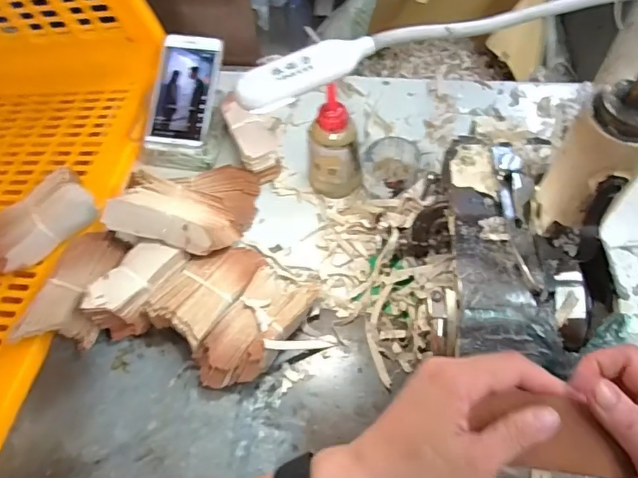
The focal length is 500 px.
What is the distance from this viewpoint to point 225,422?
1.616 ft

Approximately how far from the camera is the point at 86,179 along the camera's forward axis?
633 millimetres

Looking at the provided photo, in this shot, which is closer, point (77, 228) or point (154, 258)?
point (154, 258)

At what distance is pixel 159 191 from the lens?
0.521 metres

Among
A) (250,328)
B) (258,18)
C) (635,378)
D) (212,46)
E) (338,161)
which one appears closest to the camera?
(635,378)

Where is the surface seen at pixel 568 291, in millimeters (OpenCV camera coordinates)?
(199, 42, 383)

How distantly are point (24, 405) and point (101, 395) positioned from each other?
2.89 inches

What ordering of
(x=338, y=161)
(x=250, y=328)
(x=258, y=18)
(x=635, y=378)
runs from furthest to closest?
(x=258, y=18) > (x=338, y=161) > (x=250, y=328) > (x=635, y=378)

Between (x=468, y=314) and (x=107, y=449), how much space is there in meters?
0.365

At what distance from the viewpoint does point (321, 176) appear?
0.585m

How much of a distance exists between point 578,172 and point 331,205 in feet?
1.126

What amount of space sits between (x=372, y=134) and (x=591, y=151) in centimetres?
39.1

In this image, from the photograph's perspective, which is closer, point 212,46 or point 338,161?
point 338,161

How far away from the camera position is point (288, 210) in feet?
1.999

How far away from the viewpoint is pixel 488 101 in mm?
663

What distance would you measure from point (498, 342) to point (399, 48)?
1.040 metres

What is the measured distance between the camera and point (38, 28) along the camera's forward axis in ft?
2.351

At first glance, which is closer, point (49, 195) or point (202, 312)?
point (202, 312)

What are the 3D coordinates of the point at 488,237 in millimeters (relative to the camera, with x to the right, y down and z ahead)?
(147, -1, 421)

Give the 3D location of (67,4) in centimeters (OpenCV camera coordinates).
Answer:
(-32.5, -30.5, 67.0)

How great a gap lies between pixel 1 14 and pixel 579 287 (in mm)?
794

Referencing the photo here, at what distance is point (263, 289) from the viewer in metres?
0.513

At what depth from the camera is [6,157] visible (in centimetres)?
69.4
